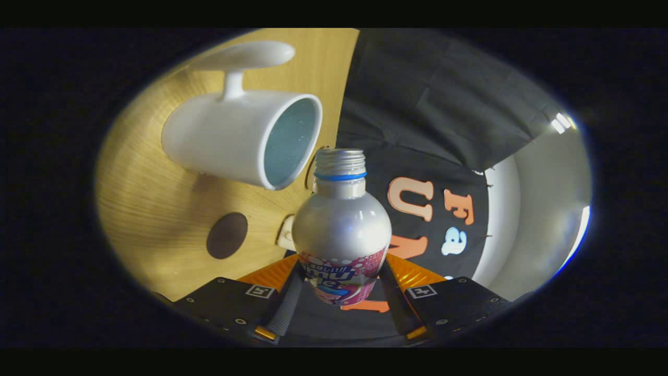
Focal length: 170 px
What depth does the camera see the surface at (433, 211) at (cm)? 83.4cm
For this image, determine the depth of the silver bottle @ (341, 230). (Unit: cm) 8.9cm
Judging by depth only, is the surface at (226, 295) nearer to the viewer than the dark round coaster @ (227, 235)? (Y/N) Y
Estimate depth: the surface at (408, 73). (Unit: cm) 51.6cm
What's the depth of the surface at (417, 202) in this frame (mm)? 846mm
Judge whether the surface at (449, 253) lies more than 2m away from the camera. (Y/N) N
